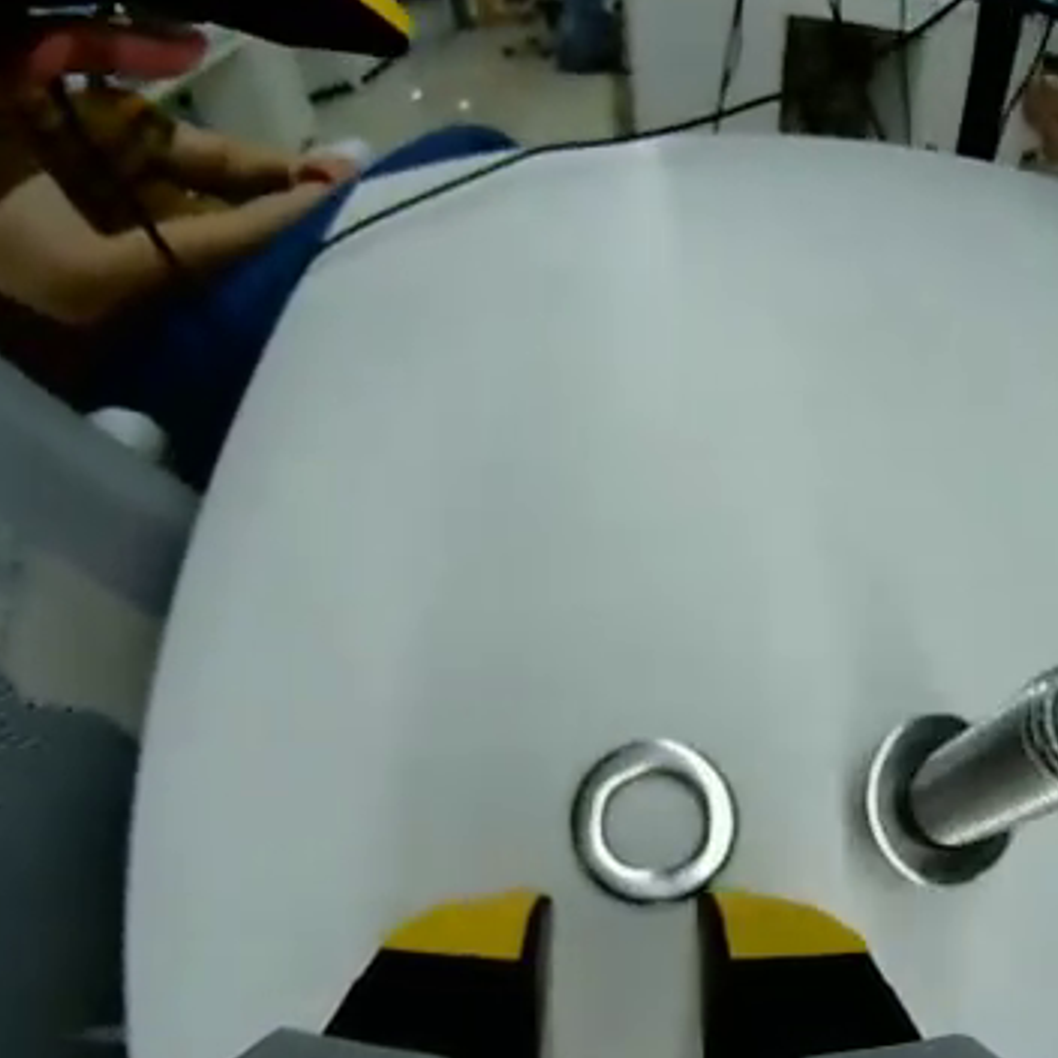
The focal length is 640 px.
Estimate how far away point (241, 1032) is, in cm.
11.4
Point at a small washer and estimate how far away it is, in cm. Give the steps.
Pixel: (653, 755)
Opposite edges: (572, 822), (734, 822)
Apparent span = 734 - 572 = 162 px
Real span ~ 3.5 cm
Depth = focal length * real span / apparent span = 640 * 3.5 / 162 = 13.8 cm
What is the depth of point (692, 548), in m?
0.162
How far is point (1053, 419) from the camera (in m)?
0.172
